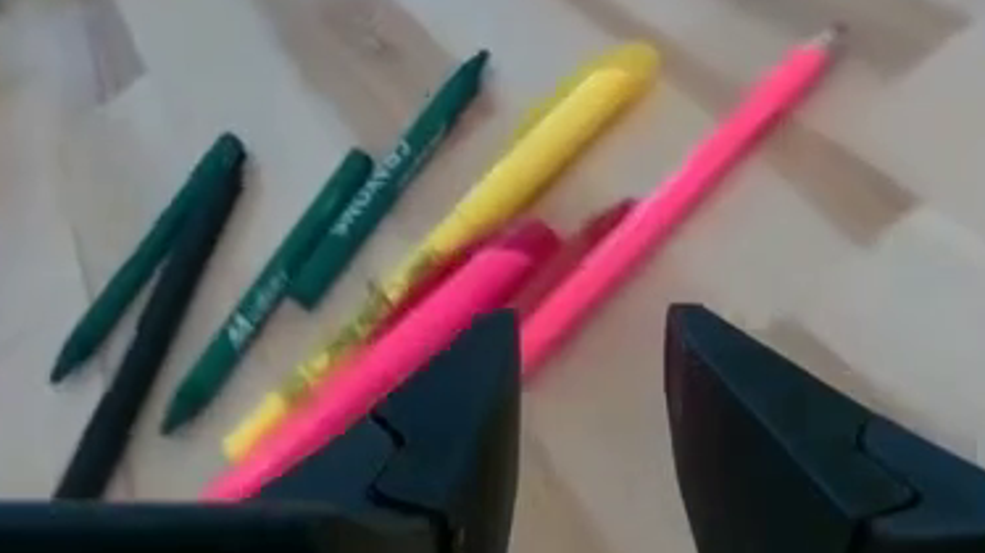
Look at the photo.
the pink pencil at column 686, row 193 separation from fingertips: 8.1 cm
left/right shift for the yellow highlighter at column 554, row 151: left: 0.2 cm
